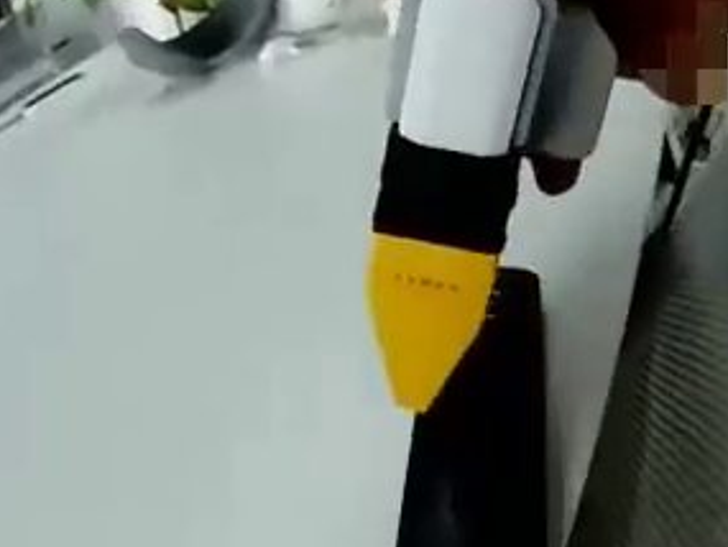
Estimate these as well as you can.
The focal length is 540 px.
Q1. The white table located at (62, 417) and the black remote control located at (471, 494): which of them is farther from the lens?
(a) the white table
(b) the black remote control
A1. a

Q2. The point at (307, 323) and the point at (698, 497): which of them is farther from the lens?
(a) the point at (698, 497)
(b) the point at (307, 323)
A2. b

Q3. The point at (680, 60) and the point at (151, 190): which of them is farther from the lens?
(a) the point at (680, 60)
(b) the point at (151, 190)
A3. b

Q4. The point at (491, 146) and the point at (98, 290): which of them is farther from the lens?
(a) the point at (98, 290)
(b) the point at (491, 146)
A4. a

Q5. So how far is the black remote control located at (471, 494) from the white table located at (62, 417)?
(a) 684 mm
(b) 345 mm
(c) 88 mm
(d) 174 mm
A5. d

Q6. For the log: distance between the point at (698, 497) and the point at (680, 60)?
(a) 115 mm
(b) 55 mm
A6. a

